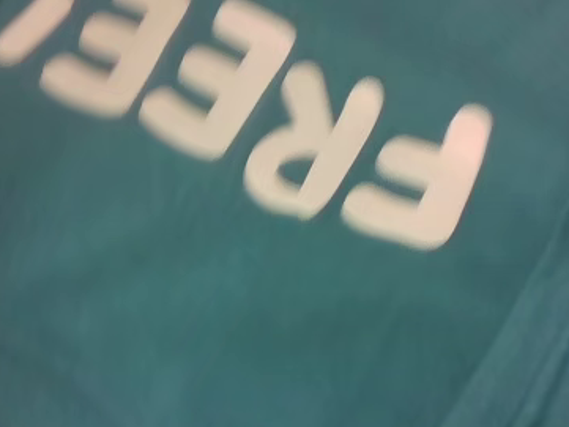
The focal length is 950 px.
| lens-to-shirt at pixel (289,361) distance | 0.283 meters |
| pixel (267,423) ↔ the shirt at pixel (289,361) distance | 0.019 meters |
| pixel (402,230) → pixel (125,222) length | 0.091 meters |
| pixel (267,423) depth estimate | 0.277 meters |
